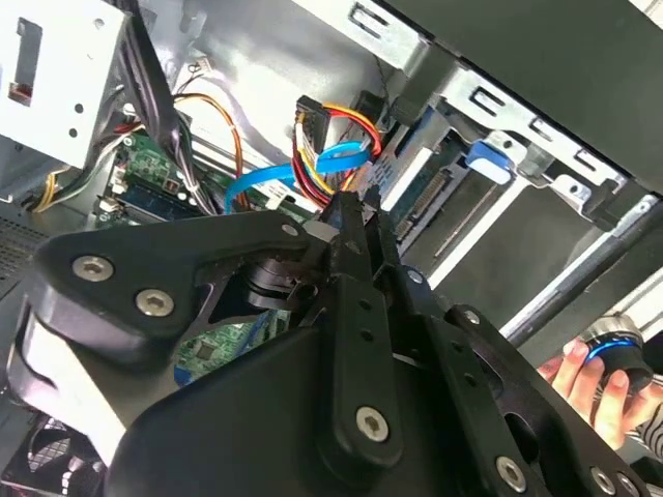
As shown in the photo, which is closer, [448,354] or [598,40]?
[448,354]

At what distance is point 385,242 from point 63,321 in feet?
0.32

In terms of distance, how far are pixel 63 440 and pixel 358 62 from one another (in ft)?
1.22

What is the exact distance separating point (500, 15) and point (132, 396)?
13.4cm

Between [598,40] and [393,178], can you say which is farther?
[393,178]

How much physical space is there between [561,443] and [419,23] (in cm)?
11.5

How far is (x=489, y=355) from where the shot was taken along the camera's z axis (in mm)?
108

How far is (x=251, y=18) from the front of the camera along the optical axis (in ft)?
0.89

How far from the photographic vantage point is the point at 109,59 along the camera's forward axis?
136 millimetres

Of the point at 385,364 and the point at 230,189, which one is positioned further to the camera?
the point at 230,189

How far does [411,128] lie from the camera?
199 mm

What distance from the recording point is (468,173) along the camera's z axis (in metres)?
0.17

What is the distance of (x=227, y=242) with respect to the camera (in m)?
0.09

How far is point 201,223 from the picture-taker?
0.10 meters

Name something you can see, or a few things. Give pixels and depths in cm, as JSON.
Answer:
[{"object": "metal panel", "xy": [52, 72], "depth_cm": 13.7}]

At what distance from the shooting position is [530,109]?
0.448 ft

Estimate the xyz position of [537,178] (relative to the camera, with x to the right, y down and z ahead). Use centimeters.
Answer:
(8.4, -2.8, 16.5)

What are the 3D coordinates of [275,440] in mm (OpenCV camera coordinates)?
(-8, 29, 61)
